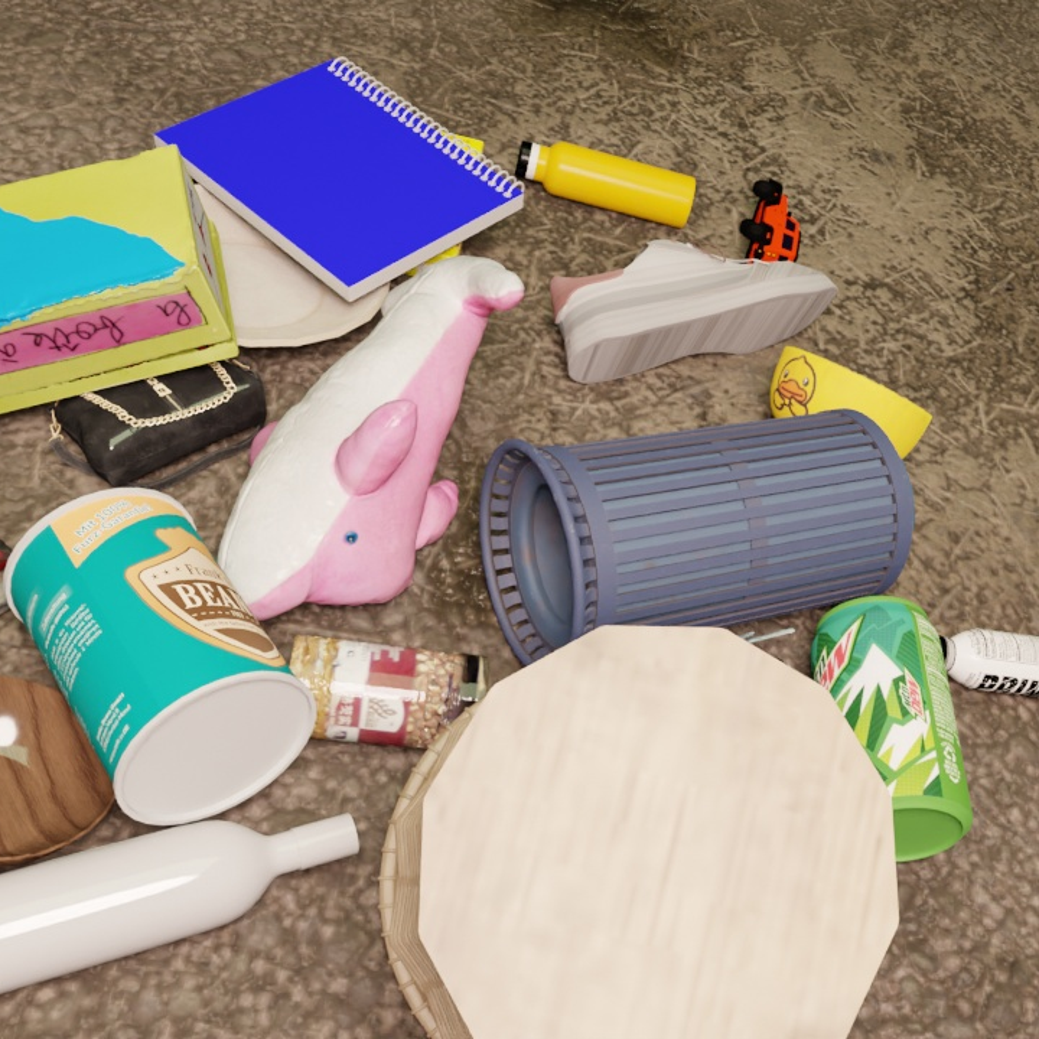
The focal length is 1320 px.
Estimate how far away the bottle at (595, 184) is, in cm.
108.5
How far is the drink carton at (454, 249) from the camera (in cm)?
100.5
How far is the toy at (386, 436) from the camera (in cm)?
80.2
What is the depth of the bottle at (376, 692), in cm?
73.2
